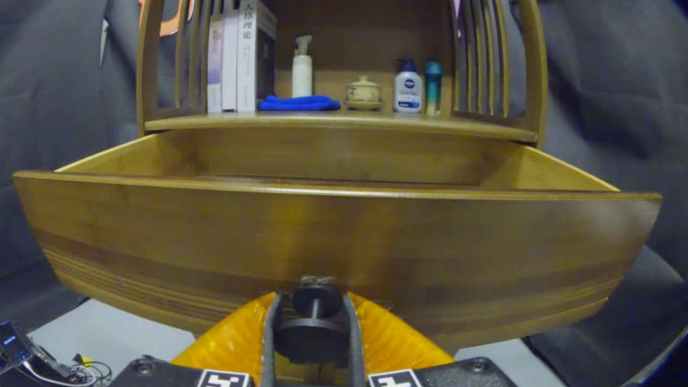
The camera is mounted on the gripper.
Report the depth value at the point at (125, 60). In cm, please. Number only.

77.5

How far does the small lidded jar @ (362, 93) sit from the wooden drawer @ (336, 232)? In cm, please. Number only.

48.8

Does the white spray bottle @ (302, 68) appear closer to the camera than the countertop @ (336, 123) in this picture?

No.

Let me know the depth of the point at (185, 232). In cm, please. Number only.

13.3

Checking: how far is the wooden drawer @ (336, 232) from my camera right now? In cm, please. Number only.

13.2

